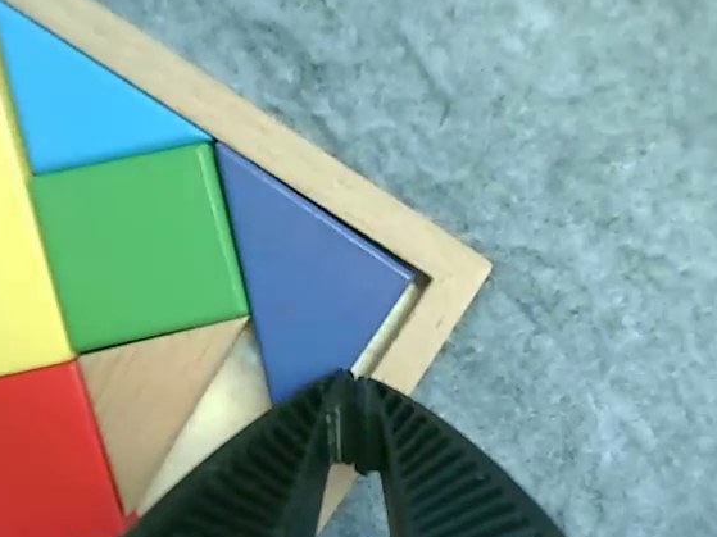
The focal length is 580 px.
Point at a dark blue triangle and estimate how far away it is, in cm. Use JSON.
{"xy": [307, 281], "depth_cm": 11.9}
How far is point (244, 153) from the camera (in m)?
0.12
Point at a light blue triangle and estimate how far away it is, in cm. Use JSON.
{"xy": [76, 99], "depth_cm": 11.4}
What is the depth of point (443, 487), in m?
0.09
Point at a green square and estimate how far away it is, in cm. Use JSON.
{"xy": [134, 247], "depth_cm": 11.7}
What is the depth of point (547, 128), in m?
0.12
